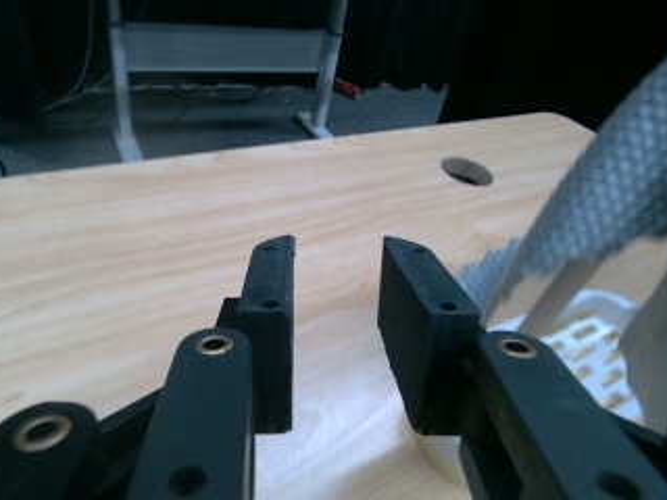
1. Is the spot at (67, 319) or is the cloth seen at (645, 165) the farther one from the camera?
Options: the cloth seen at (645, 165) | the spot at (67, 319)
the spot at (67, 319)
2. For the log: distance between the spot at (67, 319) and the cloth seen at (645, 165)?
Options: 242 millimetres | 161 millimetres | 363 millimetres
242 millimetres
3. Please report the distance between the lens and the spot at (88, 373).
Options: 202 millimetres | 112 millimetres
202 millimetres
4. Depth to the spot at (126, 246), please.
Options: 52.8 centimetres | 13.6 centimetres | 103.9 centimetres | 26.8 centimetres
26.8 centimetres
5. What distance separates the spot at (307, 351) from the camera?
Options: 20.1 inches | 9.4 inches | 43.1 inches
9.4 inches
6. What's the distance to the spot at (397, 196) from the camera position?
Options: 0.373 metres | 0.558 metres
0.373 metres
